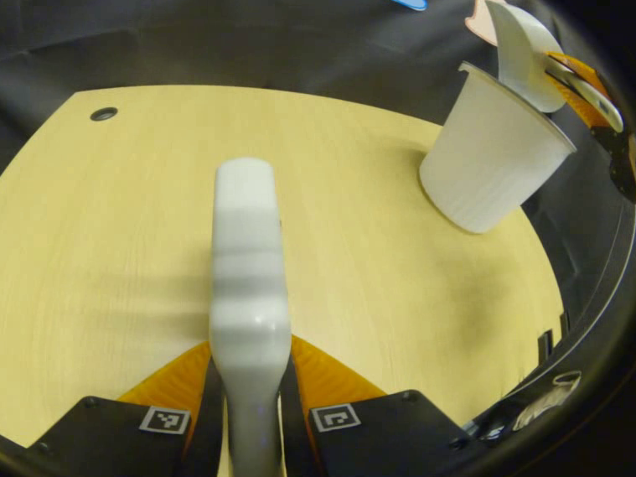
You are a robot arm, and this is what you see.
How far does the camera sit from the point at (x=245, y=419)? I need it in cm. Roughly is fine.
9 cm

Quick one: how much further out is the point at (x=343, y=203) than the bare wooden tabletop located at (x=89, y=248)? I need it in cm. Roughly is fine.
15 cm

Is the camera more than 67 cm away from the point at (x=173, y=137)?
No

Quick one: depth of the small broom located at (x=249, y=265)? I need it in cm. Roughly is fine.
12 cm

Could you check if the point at (x=91, y=196) is closer to the camera than 10 cm?
No

What's the distance to the point at (x=261, y=304) from the camera position? I need it in cm. Roughly is fine.
11 cm

Please compare the point at (x=248, y=231) and the point at (x=87, y=113) and say which is nearer to the camera.
The point at (x=248, y=231)

